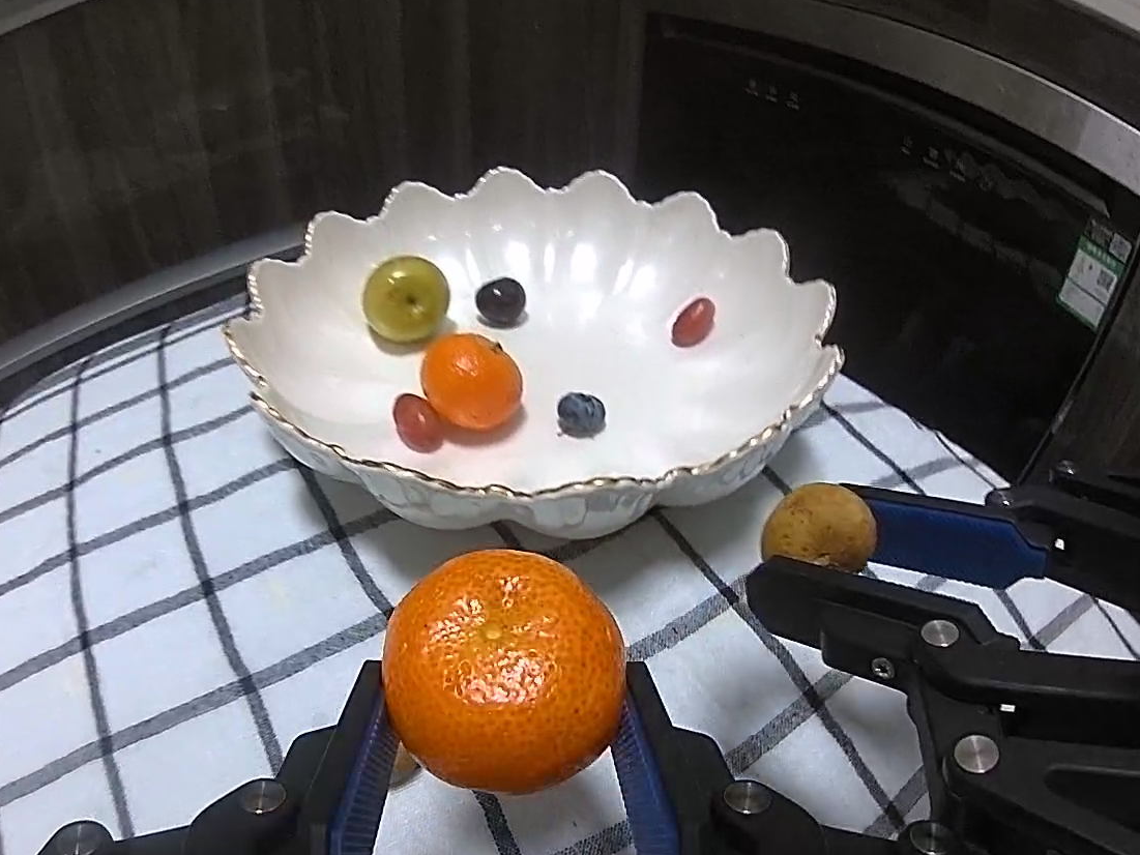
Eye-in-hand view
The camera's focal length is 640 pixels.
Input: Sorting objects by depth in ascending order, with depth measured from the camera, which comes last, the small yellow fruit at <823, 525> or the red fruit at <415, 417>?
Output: the red fruit
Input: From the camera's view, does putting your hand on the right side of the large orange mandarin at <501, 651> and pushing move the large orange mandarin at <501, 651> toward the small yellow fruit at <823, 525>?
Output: no
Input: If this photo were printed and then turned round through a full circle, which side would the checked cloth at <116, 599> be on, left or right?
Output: left
